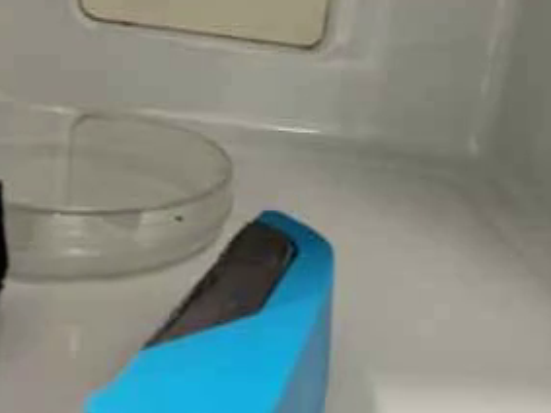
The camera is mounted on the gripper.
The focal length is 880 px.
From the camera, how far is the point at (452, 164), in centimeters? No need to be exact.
36 centimeters.

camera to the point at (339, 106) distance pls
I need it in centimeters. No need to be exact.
36 centimeters.

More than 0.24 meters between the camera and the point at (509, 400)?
No.

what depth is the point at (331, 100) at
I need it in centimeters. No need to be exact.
35 centimeters.

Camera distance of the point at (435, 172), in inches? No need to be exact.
13 inches.

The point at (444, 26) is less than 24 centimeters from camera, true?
No.

